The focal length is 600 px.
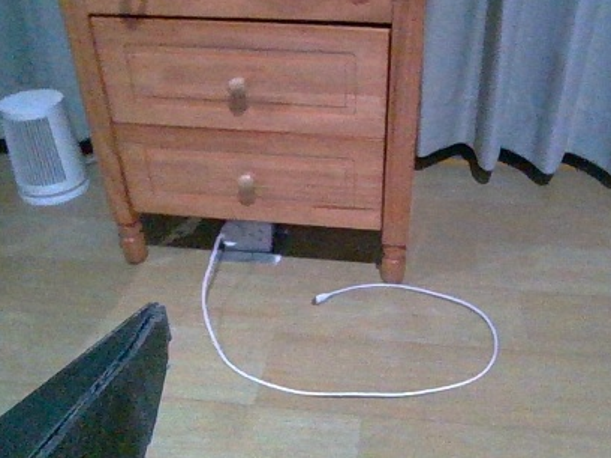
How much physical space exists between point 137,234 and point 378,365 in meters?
0.435

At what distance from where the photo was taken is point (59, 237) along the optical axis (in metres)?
1.119

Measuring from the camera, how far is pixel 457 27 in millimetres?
974

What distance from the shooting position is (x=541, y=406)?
2.496 feet

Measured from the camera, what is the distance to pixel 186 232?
3.642 feet

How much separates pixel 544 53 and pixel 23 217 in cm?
100.5

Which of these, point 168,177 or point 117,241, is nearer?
point 168,177

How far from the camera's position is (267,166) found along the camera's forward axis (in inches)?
33.47

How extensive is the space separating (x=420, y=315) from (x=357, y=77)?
0.376m

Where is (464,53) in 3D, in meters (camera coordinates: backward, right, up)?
(-1.002, 0.278, 0.307)

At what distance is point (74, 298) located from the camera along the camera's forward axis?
0.982m

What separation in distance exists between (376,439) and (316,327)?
20.4 cm

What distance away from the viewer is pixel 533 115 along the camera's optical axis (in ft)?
3.430

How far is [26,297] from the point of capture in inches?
38.93

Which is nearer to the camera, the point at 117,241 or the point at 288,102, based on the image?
the point at 288,102

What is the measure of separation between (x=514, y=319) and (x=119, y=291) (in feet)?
2.045

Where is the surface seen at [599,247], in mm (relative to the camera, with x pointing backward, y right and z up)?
(-1024, 525, -34)

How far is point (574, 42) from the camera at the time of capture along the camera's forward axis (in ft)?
3.033

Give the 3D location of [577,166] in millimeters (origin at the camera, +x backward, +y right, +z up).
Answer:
(-1249, 593, 135)

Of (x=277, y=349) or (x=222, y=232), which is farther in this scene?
(x=222, y=232)

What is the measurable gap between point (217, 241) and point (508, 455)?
0.570 metres
